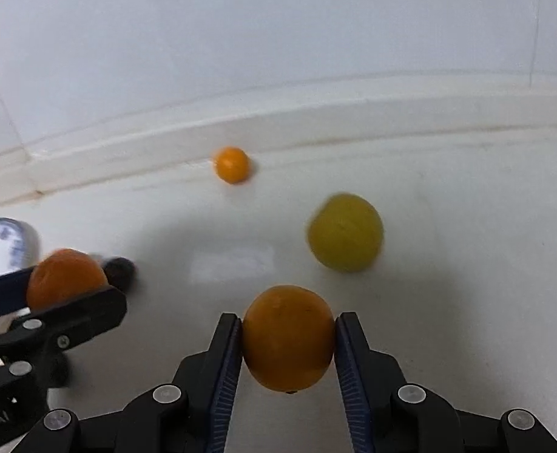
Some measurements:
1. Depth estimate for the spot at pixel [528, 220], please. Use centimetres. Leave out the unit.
25.2
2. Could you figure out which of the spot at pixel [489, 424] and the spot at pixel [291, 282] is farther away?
spot at pixel [291, 282]
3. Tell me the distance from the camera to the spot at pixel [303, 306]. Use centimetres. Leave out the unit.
11.1
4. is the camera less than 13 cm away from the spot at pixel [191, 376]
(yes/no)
yes
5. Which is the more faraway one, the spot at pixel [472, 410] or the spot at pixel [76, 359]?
spot at pixel [76, 359]
